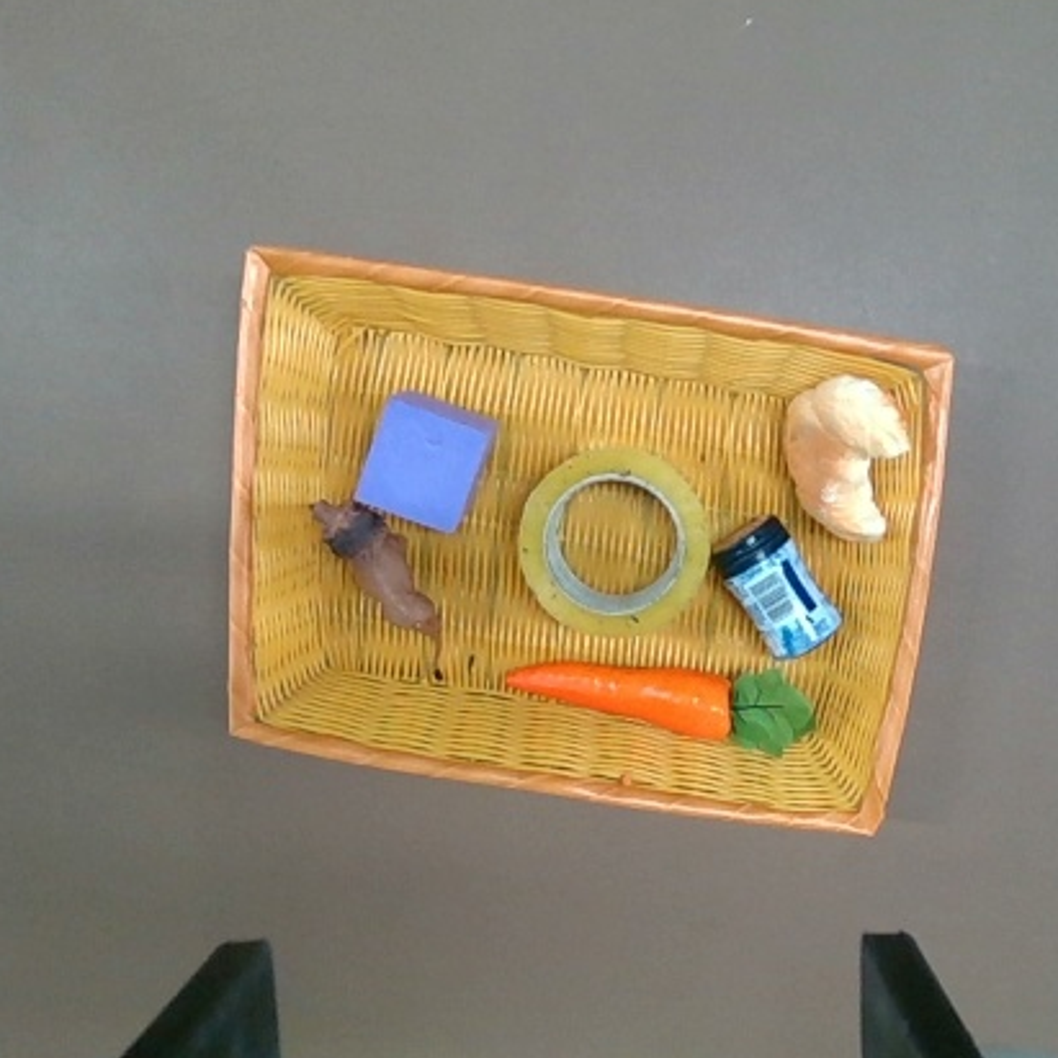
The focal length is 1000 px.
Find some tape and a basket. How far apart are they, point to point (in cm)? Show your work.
Tape: at (598, 611), depth ≈ 60.2 cm
Basket: at (583, 371), depth ≈ 60.4 cm
Gap across the image ≈ 14.5 cm
Depth gap = 60.4 - 60.2 = 0.2 cm
Total distance = sqrt(gap across the image^2 + depth gap^2) = sqrt(14.5^2 + 0.2^2) = 14.5 cm
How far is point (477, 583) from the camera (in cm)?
63.0
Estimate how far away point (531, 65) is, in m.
0.58
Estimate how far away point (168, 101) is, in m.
0.59
